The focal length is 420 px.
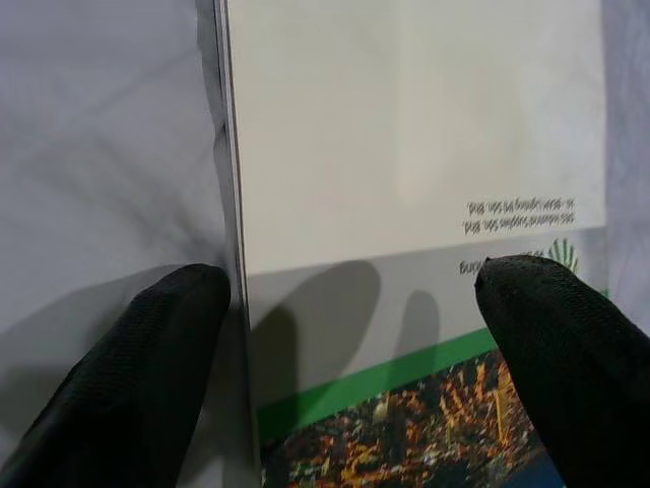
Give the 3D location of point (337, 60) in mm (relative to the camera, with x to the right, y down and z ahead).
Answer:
(3, -51, 113)

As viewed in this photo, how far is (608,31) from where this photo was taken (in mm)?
185

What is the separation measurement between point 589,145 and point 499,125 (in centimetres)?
6.2

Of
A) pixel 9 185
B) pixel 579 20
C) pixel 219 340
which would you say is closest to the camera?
pixel 9 185

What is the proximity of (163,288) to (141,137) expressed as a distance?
4.0 cm

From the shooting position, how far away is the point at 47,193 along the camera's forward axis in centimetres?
8.9

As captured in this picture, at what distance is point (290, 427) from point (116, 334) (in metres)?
0.06

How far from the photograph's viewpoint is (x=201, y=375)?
0.274 ft

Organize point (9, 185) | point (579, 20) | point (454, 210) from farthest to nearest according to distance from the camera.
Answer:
point (579, 20) > point (454, 210) > point (9, 185)

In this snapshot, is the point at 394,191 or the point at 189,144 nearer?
the point at 189,144

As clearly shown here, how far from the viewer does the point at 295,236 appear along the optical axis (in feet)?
0.36

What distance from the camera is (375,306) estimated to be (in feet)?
0.42

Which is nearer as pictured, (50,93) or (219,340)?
(50,93)

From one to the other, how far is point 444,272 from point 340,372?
4.6cm

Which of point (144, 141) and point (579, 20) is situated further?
point (579, 20)

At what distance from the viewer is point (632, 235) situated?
0.663ft

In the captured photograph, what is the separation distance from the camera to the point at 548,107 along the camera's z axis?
0.16 meters

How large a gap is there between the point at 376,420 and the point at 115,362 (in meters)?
0.09

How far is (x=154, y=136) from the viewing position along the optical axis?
9.9 cm

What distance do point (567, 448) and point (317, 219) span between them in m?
0.07

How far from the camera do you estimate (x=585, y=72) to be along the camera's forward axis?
177 mm

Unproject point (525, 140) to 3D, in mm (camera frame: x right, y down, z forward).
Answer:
(76, -40, 158)

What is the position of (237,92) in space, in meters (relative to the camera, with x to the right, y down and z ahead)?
(-0.023, -0.038, 0.102)
